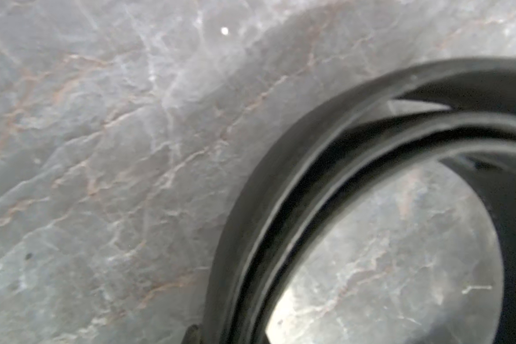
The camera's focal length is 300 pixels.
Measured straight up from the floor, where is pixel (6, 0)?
0.0 inches
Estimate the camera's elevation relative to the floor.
3.9 inches
